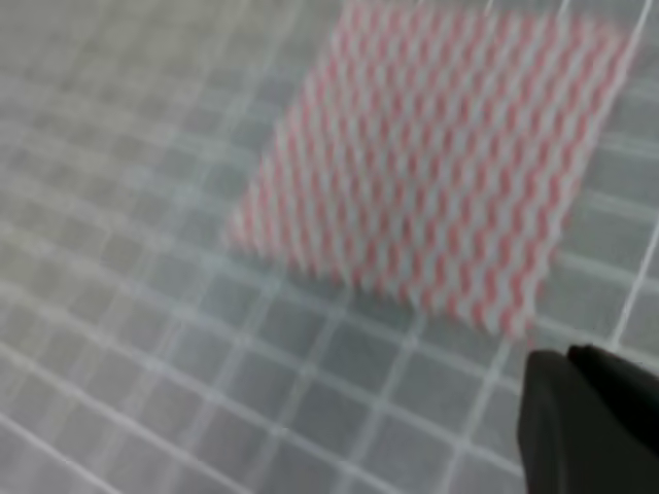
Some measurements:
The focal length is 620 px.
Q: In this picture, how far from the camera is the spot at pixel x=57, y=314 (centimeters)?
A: 40.4 centimeters.
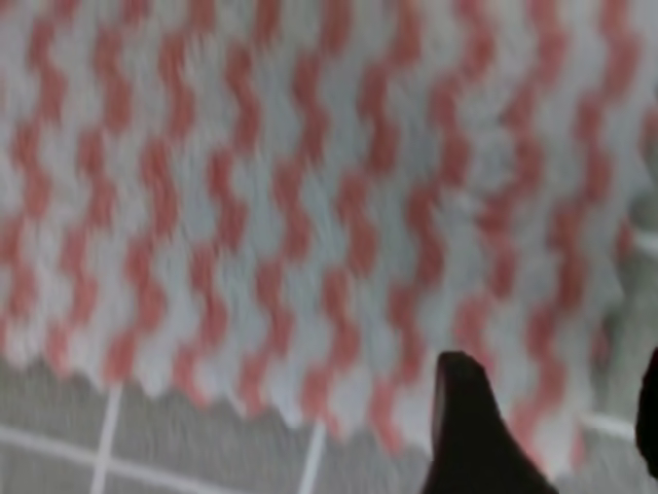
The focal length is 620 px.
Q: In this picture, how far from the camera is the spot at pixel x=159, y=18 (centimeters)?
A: 16.6 centimeters.
